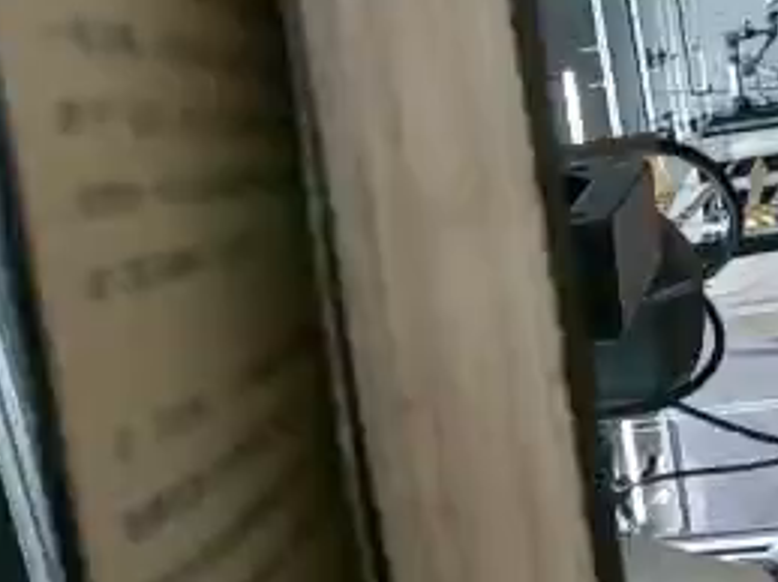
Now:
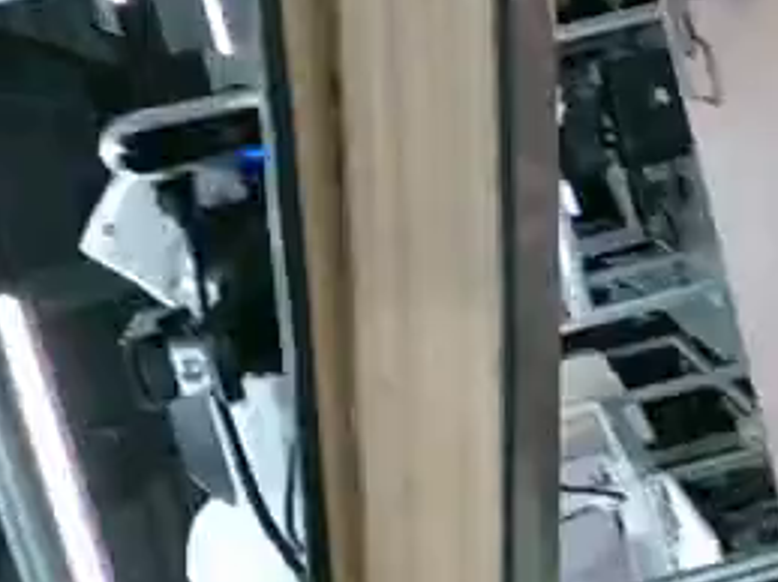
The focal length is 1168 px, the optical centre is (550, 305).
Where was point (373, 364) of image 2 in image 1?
moved
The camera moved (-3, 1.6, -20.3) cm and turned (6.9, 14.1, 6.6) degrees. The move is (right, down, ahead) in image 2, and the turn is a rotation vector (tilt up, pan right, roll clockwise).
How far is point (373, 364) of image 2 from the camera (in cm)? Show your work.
Match in image 1: it moved, so can't triangulate
Depth ≈ 8.2 cm
